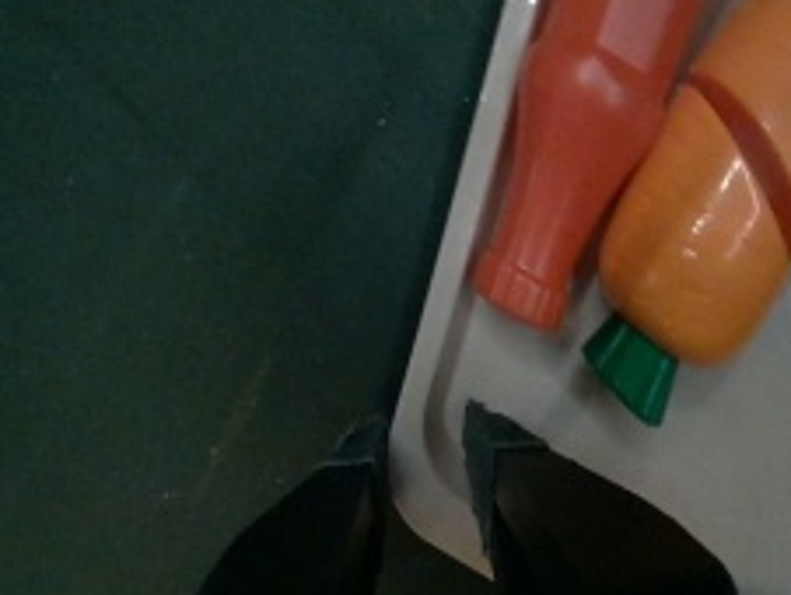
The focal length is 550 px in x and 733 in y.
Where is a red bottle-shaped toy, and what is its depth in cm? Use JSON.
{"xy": [596, 106], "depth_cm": 10.9}
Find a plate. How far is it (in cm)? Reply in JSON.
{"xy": [754, 491], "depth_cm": 14.4}
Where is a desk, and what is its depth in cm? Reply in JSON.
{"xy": [159, 246], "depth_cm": 13.9}
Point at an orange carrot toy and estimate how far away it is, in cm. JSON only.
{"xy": [736, 176], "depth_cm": 10.6}
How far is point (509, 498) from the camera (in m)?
0.105
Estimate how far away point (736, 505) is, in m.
0.144
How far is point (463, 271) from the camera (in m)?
0.131
